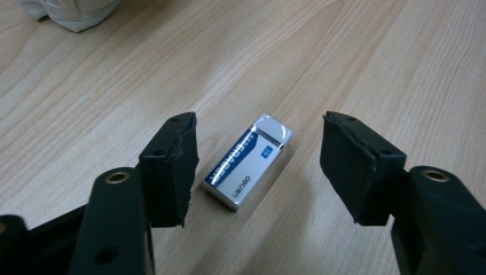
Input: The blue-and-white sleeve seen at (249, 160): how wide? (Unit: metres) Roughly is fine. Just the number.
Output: 0.02
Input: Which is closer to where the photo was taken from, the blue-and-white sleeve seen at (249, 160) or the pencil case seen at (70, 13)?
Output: blue-and-white sleeve
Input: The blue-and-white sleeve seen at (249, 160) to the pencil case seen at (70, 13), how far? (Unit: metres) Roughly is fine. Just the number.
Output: 0.12
